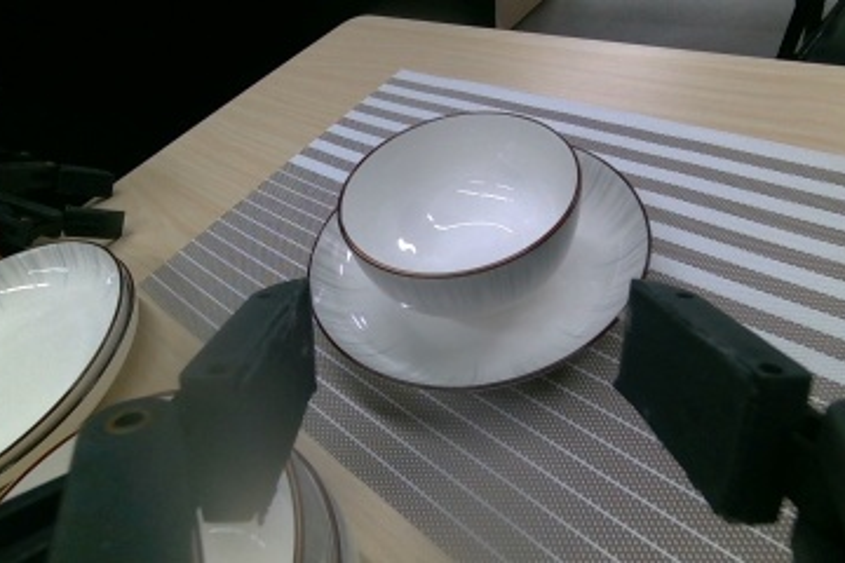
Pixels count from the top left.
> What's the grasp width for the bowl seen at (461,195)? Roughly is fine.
11cm.
